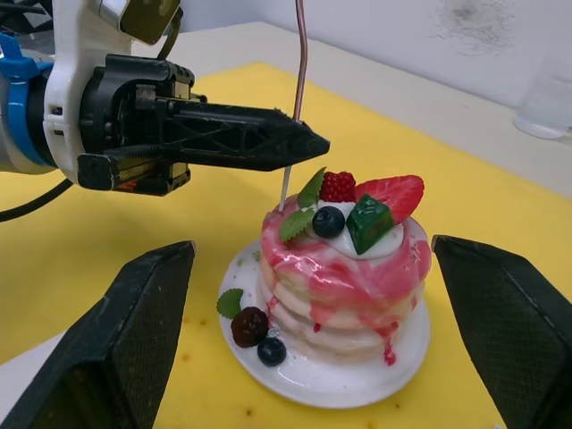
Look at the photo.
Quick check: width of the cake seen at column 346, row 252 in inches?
3.2

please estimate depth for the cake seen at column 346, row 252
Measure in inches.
6.0

